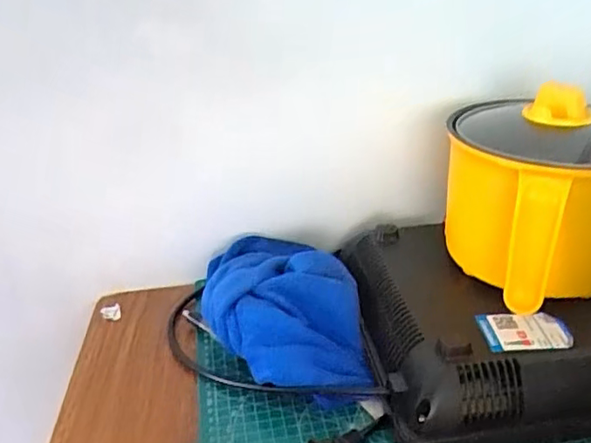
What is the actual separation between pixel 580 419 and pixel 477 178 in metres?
0.191

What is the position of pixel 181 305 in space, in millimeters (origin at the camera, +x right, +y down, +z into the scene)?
(-115, 84, 605)

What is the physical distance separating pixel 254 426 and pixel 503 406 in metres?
0.186

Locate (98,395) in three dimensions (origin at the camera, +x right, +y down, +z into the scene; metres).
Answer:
(-0.170, 0.150, 0.523)

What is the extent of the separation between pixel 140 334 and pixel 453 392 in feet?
1.001

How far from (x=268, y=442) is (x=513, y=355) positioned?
191mm

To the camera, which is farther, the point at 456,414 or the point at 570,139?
the point at 570,139

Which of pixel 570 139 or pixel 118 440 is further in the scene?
pixel 570 139

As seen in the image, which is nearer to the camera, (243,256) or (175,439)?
(175,439)

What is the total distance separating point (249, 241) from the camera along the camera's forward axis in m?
0.614

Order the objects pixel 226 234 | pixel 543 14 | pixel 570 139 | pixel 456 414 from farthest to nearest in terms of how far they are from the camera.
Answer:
pixel 226 234 > pixel 570 139 > pixel 543 14 > pixel 456 414

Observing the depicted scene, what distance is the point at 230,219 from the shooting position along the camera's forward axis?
73.8 centimetres

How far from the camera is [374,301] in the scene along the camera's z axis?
1.773 feet

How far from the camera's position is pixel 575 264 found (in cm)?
46.5

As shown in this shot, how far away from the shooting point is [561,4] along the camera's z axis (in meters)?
0.477

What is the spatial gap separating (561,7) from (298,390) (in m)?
0.371

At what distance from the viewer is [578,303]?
1.592 ft

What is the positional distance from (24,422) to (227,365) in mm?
278

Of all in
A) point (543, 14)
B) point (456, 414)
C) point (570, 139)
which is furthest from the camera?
point (570, 139)

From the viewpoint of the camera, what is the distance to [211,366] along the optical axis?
0.529 m

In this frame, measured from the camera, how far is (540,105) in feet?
1.564

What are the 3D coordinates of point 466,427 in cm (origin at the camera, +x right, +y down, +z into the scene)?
(12.3, 14.8, 42.9)

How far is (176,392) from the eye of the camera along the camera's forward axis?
50.7 centimetres
